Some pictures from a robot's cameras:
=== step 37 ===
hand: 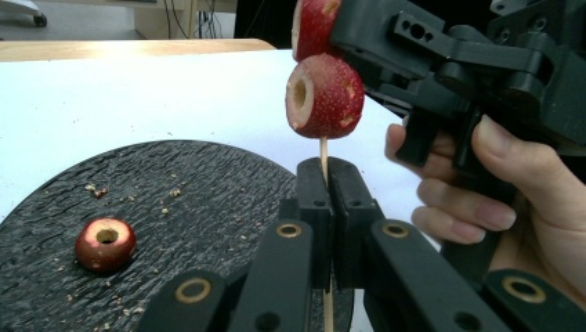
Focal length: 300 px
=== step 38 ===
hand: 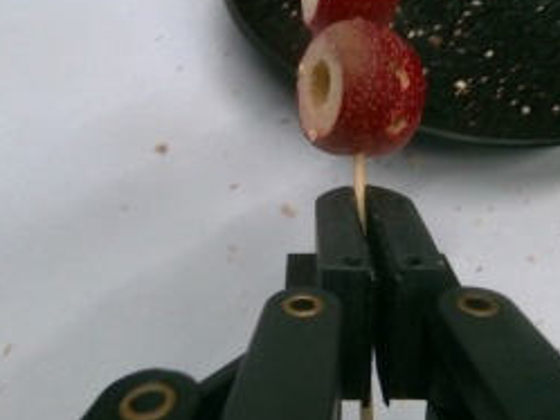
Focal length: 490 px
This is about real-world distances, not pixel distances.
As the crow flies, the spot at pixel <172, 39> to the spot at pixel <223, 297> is 0.134 meters.
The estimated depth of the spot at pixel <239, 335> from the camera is 0.145 meters.
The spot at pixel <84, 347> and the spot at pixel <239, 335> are 0.043 meters apart.
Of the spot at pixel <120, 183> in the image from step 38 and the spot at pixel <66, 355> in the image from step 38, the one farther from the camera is the spot at pixel <120, 183> in the image from step 38.
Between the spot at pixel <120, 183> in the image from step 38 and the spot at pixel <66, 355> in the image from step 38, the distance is 0.062 meters.
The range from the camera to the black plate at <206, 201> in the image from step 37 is 0.232 meters.
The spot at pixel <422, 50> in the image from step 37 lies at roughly 0.108 meters from the camera.
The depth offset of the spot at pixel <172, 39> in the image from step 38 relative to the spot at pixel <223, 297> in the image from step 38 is 0.074 meters.
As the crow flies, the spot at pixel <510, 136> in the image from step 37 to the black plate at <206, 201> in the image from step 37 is 0.195 meters.
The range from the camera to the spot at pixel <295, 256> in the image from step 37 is 0.062 meters.
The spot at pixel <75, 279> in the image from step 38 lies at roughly 0.152 meters from the camera.
